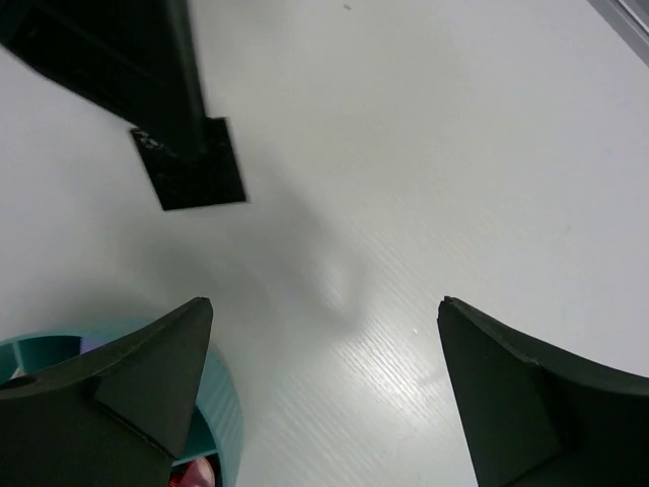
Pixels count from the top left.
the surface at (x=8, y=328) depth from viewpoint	26.0 centimeters
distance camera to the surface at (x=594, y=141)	30.7 centimeters
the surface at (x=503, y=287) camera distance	29.4 centimeters
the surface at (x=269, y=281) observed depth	27.8 centimeters
